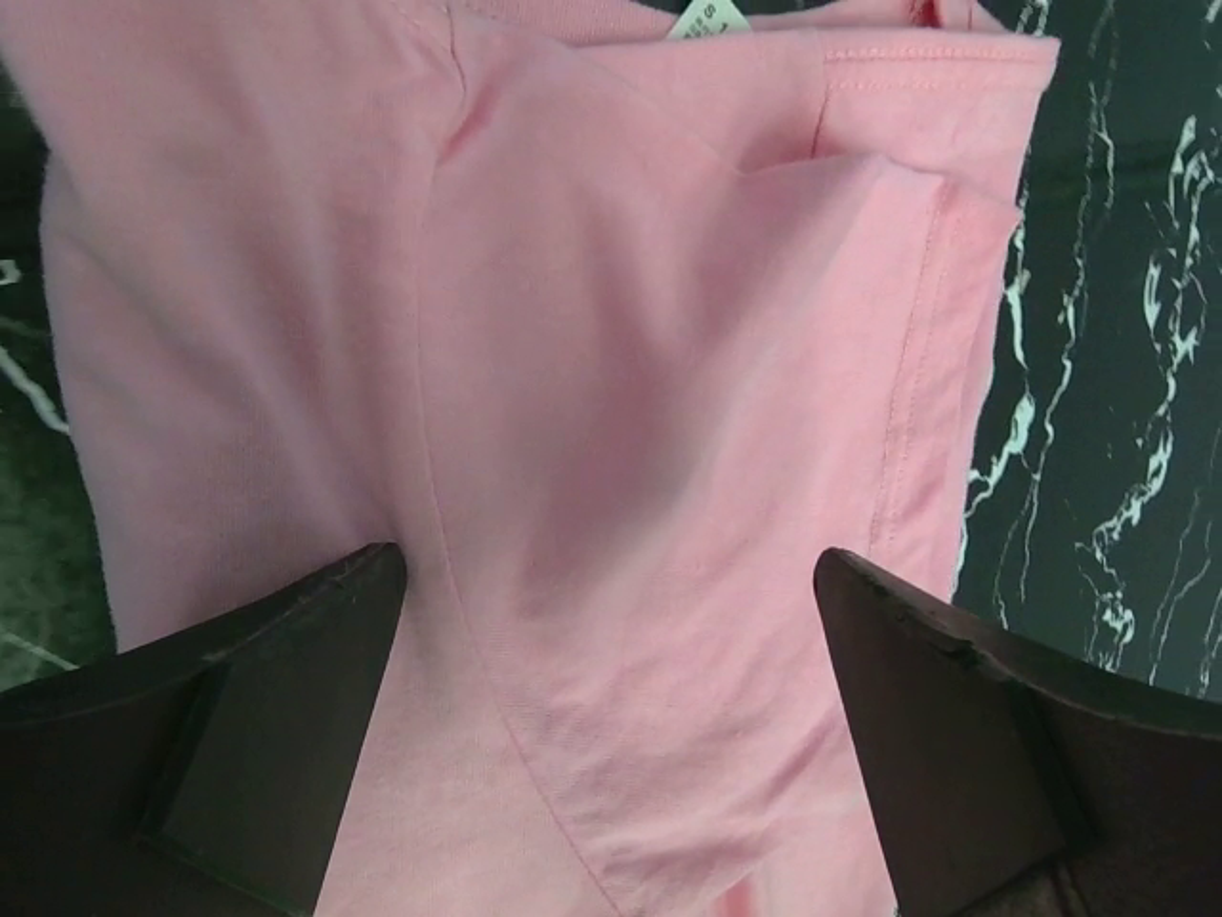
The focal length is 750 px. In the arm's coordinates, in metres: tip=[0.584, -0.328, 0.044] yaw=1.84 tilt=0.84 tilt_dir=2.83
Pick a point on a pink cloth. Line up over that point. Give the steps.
Pink cloth: at (579, 306)
Spot straight below the gripper: (568, 543)
Offset right in the picture ≈ 0.003 m
Offset up in the picture ≈ 0.050 m
Picture right, in the arm's axes = (cos(yaw), sin(yaw)) = (cos(1.84), sin(1.84)) = (-0.266, 0.964)
Picture up, in the arm's axes = (-sin(yaw), cos(yaw)) = (-0.964, -0.266)
Move = offset right · picture right + offset up · picture up = 0.003 · (-0.266, 0.964) + 0.050 · (-0.964, -0.266) = (-0.049, -0.010) m
New position = tip + move = (0.584, -0.328) + (-0.049, -0.010) = (0.535, -0.338) m
Distance to move = √((-0.049)² + (-0.010)²) = 0.050 m
Lined up to begin with (within 0.02 m)? 0.050 ≥ 0.02, so no
